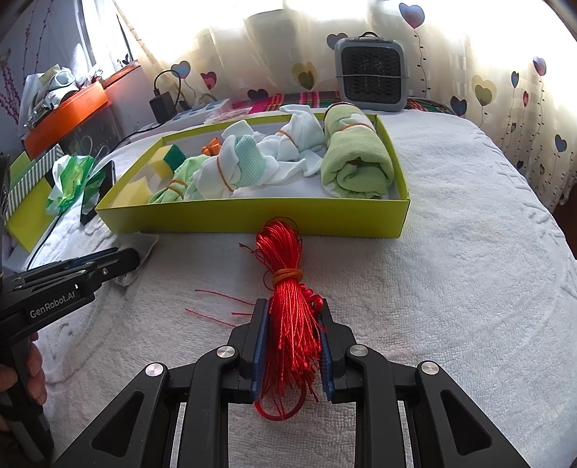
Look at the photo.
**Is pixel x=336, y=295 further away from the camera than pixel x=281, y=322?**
yes

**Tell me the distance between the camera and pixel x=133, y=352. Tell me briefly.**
118 mm or so.

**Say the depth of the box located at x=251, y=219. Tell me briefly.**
Looks like 156 mm.

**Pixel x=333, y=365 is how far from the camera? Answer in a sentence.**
Pixel x=333, y=365 sits about 68 mm away.

